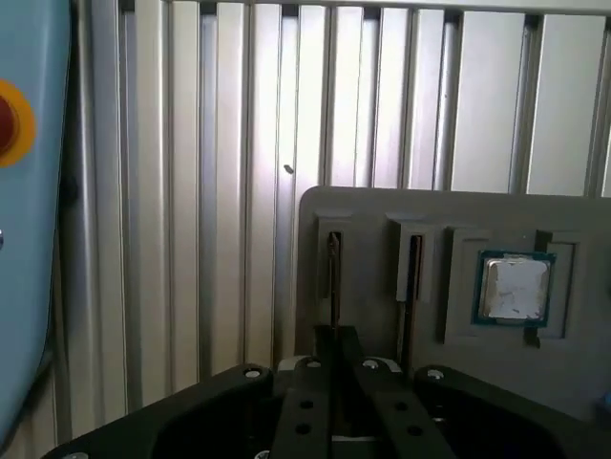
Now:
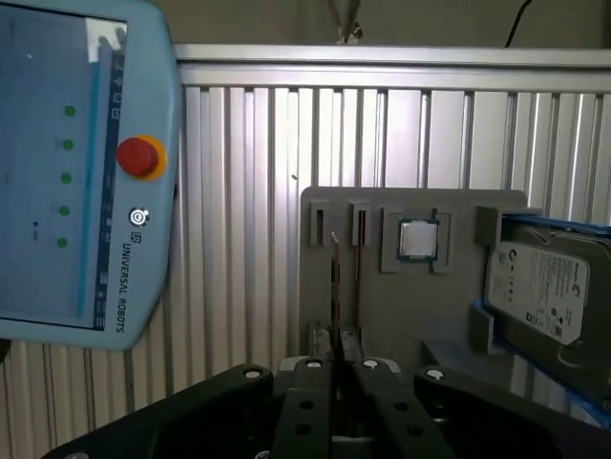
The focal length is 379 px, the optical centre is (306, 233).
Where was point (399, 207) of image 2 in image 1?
[480, 227]
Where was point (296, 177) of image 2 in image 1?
[292, 168]
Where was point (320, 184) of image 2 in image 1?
[334, 178]
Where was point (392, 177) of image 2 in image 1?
[465, 169]
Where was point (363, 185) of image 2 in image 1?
[412, 183]
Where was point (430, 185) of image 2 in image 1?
[531, 187]
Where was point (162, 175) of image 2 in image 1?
[30, 155]
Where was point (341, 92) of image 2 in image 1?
[377, 14]
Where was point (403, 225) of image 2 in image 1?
[488, 262]
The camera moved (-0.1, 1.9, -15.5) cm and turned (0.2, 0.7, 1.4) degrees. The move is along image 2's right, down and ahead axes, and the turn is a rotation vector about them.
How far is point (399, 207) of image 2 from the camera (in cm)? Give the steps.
In image 1: (480, 227)
Lens distortion: small
With the camera's turn undone = (480, 227) rotated by (-0.2, -0.7, -1.4) degrees = (474, 224)
Parallax in x = 474 - 399 = 75 px
Pixels from centre = 474 - 306 = 168 px
Depth = (focal length * move right - pixels from centre * move ahead) / parallax = (379 * (-0.1) - 168 * (-15.5)) / 75 = (-37.9 - (-2604)) / 75 = 2566.1 / 75 = 34.2 cm
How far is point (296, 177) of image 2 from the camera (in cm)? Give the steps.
In image 1: (292, 168)
Lens distortion: small
With the camera's turn undone = (292, 168) rotated by (-0.2, -0.7, -1.4) degrees = (286, 170)
Parallax in x = 286 - 296 = -10 px
Pixels from centre = 286 - 306 = -20 px
Depth = (focal length * move right - pixels from centre * move ahead) / parallax = (379 * (-0.1) - (-20) * (-15.5)) / (-10) = (-37.9 - 310) / (-10) = -347.9 / (-10) = 34.8 cm
